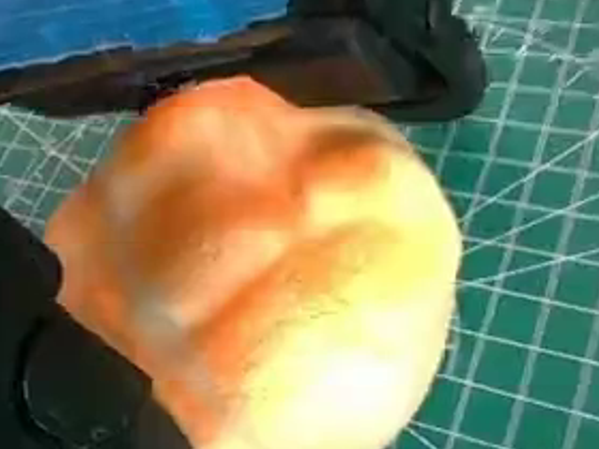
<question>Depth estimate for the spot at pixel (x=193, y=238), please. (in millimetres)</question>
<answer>133 millimetres</answer>
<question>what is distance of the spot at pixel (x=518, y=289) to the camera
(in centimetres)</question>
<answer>16.3 centimetres</answer>
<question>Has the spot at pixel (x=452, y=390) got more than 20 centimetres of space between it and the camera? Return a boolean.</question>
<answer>false</answer>
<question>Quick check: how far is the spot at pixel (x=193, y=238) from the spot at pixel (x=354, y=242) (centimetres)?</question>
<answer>2.5 centimetres</answer>
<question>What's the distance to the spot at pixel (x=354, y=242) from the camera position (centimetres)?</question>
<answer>13.4 centimetres</answer>
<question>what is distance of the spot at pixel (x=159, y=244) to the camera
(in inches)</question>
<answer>5.3 inches</answer>
